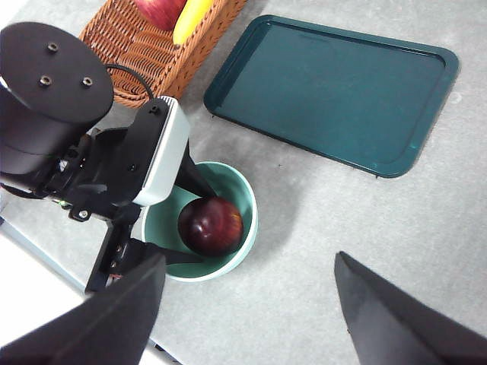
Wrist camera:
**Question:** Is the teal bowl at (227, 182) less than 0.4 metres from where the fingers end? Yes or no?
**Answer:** yes

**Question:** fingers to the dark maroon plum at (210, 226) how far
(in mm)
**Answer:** about 201 millimetres

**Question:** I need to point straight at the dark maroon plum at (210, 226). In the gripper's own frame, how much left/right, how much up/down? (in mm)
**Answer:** left: 37 millimetres, down: 83 millimetres

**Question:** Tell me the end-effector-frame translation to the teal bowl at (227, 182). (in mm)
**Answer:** left: 25 millimetres, down: 64 millimetres, forward: 246 millimetres

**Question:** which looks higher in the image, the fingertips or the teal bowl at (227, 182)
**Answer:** the teal bowl at (227, 182)

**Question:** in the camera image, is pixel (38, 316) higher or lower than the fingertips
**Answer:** lower

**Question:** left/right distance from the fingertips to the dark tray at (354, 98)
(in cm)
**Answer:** right: 11.8 centimetres

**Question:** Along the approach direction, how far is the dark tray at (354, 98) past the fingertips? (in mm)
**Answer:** about 292 millimetres

